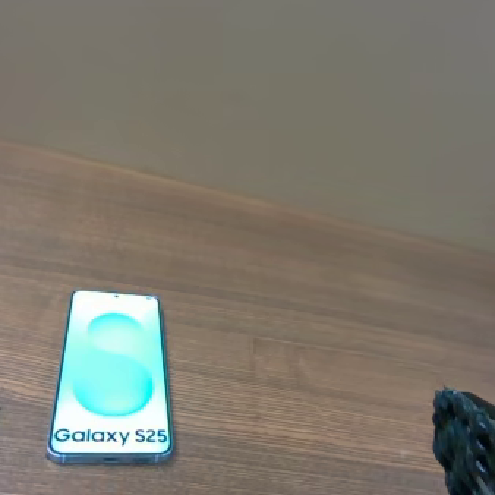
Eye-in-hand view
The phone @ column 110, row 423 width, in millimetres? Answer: around 68 millimetres
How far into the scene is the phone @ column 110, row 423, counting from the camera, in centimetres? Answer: around 27.6 centimetres
